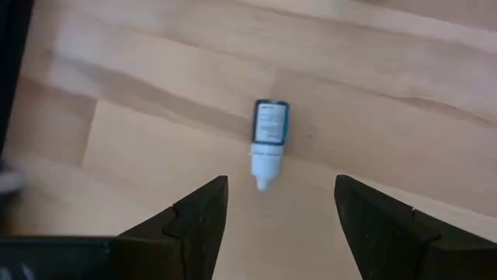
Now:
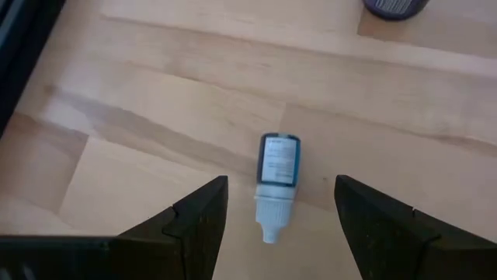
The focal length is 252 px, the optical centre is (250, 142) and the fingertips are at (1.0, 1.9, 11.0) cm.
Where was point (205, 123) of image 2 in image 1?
[203, 87]
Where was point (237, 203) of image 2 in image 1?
[234, 157]
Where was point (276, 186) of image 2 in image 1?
[268, 145]
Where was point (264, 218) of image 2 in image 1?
[258, 171]
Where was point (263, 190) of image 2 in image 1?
[256, 148]
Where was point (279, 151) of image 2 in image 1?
[271, 115]
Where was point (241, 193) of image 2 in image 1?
[238, 148]
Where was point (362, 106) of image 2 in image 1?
[345, 72]
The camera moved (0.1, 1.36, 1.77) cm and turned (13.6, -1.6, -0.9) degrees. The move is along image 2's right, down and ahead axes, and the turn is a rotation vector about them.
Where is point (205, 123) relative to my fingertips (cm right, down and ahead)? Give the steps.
Match in image 1: (203, 87)
Lens distortion: small
Without the rotation = (203, 87) rotated by (-13.6, 1.6, 0.9) degrees = (212, 147)
Disparity in y = 147 - 123 = 24 px
Pixels from centre = 147 - 142 = 5 px
Depth = (focal length * move down - pixels from centre * move ahead) / disparity = (252 * 1.36 - 5 * 1.77) / 24 = (342.72 - 8.85) / 24 = 333.87 / 24 = 13.9 cm
Right of the camera = (x - centre x) * depth / focal length = (205 - 250) * 13.9 / 252 = -2.5 cm
Down from the camera = (y - centre y) * depth / focal length = (123 - 142) * 13.9 / 252 = -1.0 cm
From the fingertips = (right, down, depth) - fingertips = (-2.5, -1.0, 13.9) - (1.0, 1.9, 11.0) = (-3.5, -2.9, 2.9) cm
If I closed now, would that point be between the fingertips? no
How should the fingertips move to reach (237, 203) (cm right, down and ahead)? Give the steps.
Match in image 1: (234, 157)
Lens distortion: small
Without the rotation = (234, 157) rotated by (-13.6, 1.6, 0.9) degrees = (240, 219)
Disparity in y = 219 - 203 = 16 px
Pixels from centre = 219 - 142 = 77 px
Depth = (focal length * move down - pixels from centre * move ahead) / disparity = (252 * 1.36 - 77 * 1.77) / 16 = (342.72 - 136.29) / 16 = 206.43 / 16 = 12.9 cm
Right of the camera = (x - centre x) * depth / focal length = (237 - 250) * 12.9 / 252 = -0.7 cm
Down from the camera = (y - centre y) * depth / focal length = (203 - 142) * 12.9 / 252 = 3.1 cm
From the fingertips = (right, down, depth) - fingertips = (-0.7, 3.1, 12.9) - (1.0, 1.9, 11.0) = (-1.7, 1.2, 1.9) cm
If I closed now, would that point be between the fingertips? maybe
